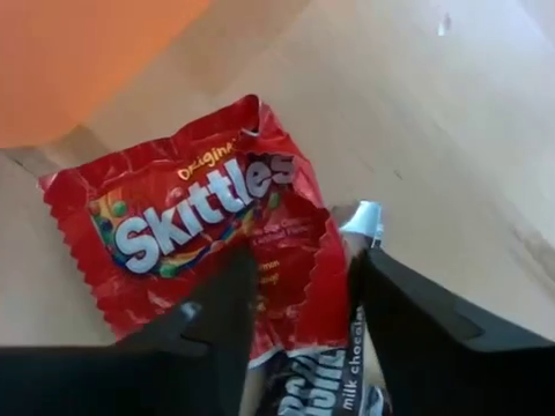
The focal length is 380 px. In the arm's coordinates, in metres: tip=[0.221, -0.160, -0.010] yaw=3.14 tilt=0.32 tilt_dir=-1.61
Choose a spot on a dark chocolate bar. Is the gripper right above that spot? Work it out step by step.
Dark chocolate bar: pixel (317, 372)
Where the gripper would land: (316, 269)
Gap right in the picture ~ 0.000 m
Gap up in the picture ~ -0.027 m
Picture right, in the arm's axes = (cos(yaw), sin(yaw)) = (cos(3.14), sin(3.14)) = (-1.000, 0.002)
Picture up, in the arm's axes = (-sin(yaw), cos(yaw)) = (-0.002, -1.000)
Move = gap right * picture right + gap up * picture up = 0.000 * (-1.000, 0.002) + (-0.027) * (-0.002, -1.000) = (0.000, 0.027) m
Target = tip + move = (0.221, -0.160) + (0.000, 0.027) = (0.221, -0.133) m
Length of the move = sqrt(0.000**2 + 0.027**2) = 0.027 m
Lined up (within 0.02 m)? 0.027 >= 0.02, so no
